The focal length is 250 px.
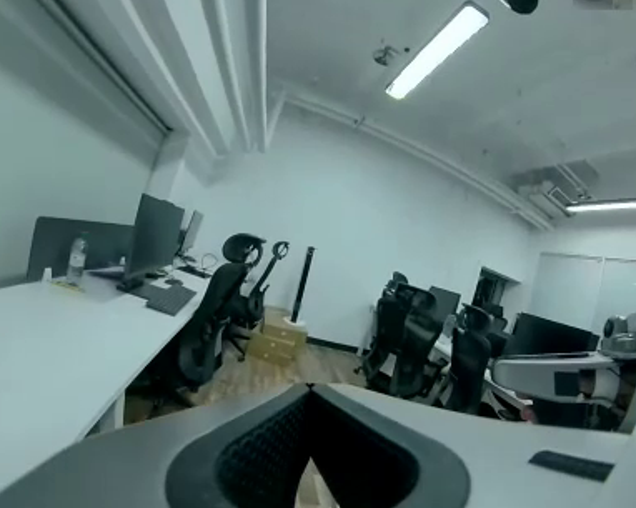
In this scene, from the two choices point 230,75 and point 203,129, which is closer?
point 230,75

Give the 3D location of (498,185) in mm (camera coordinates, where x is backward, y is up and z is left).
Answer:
(-3140, 1004, -2625)

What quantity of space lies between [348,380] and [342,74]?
11.105ft

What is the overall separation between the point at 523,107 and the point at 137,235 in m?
3.675

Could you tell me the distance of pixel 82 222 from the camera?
824 millimetres

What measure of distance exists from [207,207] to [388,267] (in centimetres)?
239.2

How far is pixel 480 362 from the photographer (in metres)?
1.205

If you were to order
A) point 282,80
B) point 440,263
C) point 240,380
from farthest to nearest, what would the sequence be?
point 440,263 > point 282,80 > point 240,380

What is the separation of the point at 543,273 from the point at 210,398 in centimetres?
508.2

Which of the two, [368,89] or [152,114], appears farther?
[368,89]

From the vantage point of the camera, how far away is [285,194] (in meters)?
2.937

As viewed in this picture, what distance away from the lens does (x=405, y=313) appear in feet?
5.558

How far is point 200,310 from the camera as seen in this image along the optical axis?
1.031 meters

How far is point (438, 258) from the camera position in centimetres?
338.8

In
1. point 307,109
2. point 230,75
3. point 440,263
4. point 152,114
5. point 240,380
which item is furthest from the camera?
point 440,263

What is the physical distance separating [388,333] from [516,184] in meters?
3.900

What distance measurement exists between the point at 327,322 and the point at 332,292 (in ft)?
1.311

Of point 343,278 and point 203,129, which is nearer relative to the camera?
point 203,129

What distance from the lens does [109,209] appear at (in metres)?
1.315

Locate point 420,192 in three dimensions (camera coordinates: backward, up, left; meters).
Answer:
(-3.282, 0.857, -1.414)

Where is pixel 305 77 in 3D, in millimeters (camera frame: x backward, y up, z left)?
(-2688, 2152, 144)

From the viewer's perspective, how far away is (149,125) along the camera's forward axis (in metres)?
1.472

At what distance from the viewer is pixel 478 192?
3.493m
